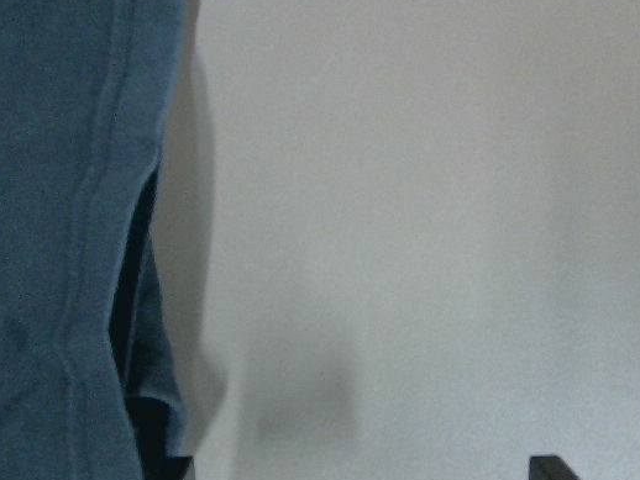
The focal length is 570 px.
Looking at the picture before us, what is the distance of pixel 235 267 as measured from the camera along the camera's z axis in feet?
0.66

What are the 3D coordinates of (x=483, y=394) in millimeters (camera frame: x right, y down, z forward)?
(59, 56, 204)

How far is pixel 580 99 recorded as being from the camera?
222mm

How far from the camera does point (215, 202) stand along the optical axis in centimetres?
20.3

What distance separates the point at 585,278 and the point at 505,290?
0.101ft

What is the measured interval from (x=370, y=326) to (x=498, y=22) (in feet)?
0.41

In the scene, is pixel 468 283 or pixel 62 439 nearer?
pixel 62 439

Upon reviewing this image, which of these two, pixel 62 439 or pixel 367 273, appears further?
pixel 367 273

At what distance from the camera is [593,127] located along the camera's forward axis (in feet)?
0.72

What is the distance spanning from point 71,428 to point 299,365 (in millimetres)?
75

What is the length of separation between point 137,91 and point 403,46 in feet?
0.32

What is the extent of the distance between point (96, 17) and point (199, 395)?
13.2 cm

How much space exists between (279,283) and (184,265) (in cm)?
3.4

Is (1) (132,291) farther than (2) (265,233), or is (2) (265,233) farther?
(2) (265,233)

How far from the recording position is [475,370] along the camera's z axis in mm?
205

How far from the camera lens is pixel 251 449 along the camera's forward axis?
0.634 ft

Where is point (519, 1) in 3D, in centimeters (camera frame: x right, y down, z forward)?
(7.7, -9.2, 22.4)

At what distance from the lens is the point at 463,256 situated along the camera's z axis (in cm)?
20.9

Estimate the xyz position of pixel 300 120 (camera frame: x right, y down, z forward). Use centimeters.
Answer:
(-0.7, -4.4, 21.0)

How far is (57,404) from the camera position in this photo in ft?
0.58

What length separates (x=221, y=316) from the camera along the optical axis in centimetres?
19.8
